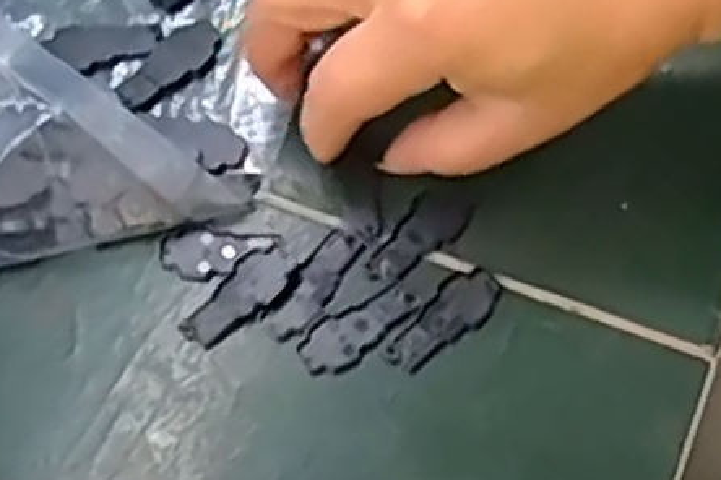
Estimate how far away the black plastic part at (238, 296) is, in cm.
34.6
